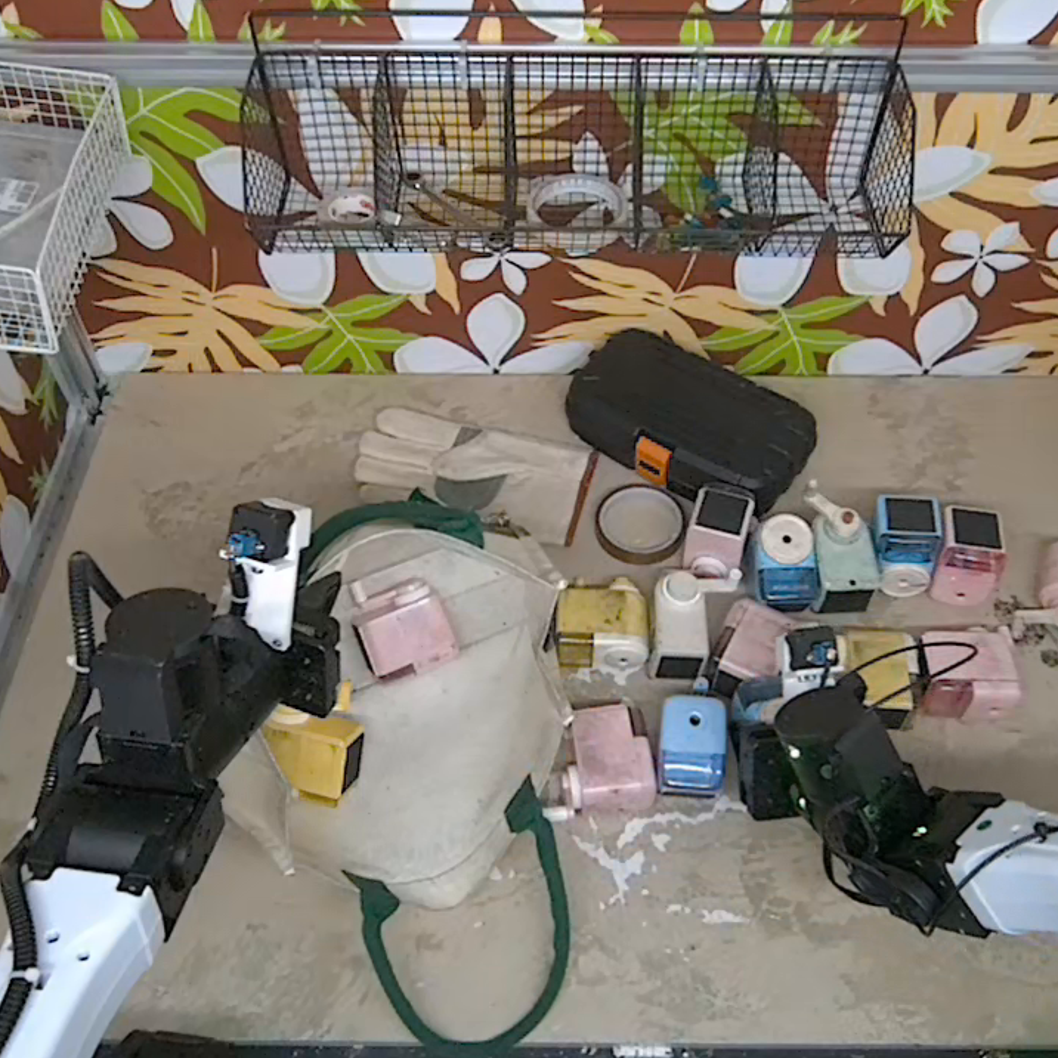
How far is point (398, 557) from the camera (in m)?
0.973
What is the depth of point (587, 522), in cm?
111.0
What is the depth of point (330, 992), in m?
0.832
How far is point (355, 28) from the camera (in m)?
0.942
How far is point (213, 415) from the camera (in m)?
1.214
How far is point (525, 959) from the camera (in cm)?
84.4
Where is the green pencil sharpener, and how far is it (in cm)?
(847, 584), 99.7 cm
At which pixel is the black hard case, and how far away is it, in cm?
(683, 417), 112.9 cm
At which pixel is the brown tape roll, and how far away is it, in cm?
(637, 523), 111.1 cm
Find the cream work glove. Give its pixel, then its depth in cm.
(407, 445), 116.9 cm
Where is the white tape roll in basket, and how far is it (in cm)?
(566, 198), 100.4 cm
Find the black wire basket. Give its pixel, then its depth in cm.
(550, 133), 100.0 cm
